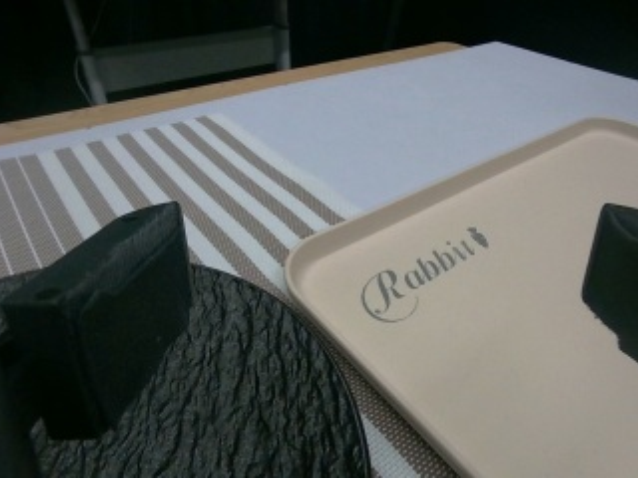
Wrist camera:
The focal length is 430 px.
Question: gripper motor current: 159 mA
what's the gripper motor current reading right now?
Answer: the gripper motor current is 159 mA.

Question: What is the depth value of point (52, 84)?
Answer: 137.9 centimeters

Question: The tray seen at (535, 329) — depth?
Answer: 20.5 centimeters

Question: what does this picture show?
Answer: it shows a textured black plate and a beige tray with lettering on a table, with dark gripper fingers at either side.

Question: Say the depth of point (637, 62).
Answer: 60.0 centimeters

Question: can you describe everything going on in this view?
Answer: a black plate with a rough, wrinkled texture sits next to a beige tray that has fancy lettering and a small motif on it. both are on a table with a striped brown and white mat and a pale surface behind it. dark gripper fingers poke in from the left and right edges, and the background is mostly dark.

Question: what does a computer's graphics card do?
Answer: it handles the work of drawing images and video so they can be shown on a screen.

Question: Is the dark plate seen at (236, 397) or is point (182, 58) the farther one from the camera?
Answer: Point (182, 58)

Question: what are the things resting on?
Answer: they're on a table with a striped brown and white mat and a pale white covering.

